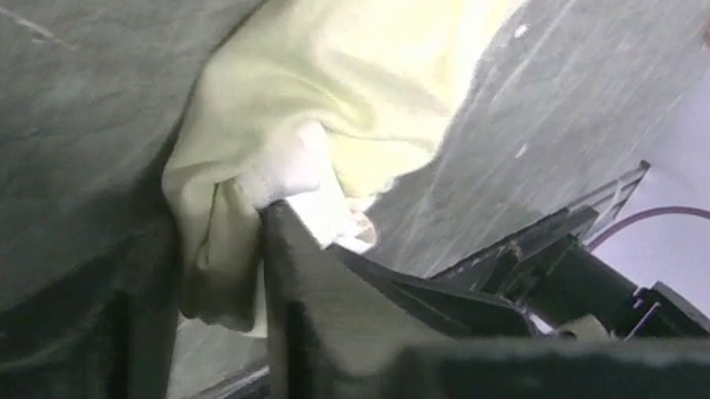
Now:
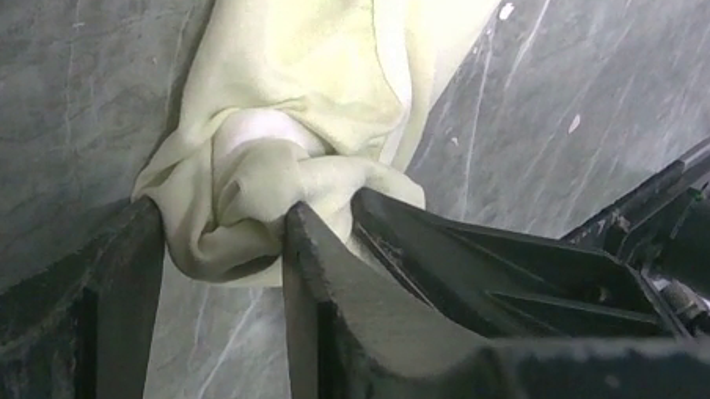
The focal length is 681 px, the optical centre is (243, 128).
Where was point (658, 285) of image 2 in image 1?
[524, 313]
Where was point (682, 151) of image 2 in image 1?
[571, 200]
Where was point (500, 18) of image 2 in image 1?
[515, 35]
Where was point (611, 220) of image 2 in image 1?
[509, 248]
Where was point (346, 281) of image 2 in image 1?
on the gripper
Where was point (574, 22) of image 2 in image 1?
[556, 57]
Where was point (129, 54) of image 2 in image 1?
out of view
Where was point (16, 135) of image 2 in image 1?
[130, 20]
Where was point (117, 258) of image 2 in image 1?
on the gripper
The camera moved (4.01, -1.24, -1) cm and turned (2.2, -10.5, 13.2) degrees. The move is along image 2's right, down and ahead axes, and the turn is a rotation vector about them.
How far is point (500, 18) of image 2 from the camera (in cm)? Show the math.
In image 1: (515, 35)
Lens distortion: small
With the camera's turn undone = (515, 35) rotated by (-2.2, 10.5, -13.2) degrees = (640, -26)
Parallax in x = 640 - 500 = 140 px
Pixels from centre = 640 - 243 = 397 px
Depth = (focal length * move right - pixels from centre * move ahead) / parallax = (681 * 4.01 - 397 * (-1)) / 140 = (2730.81 - (-397)) / 140 = 3127.81 / 140 = 22.3 cm
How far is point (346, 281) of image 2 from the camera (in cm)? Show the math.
In image 1: it moves with the camera, so can't triangulate
Depth by eye ~ 9.5 cm
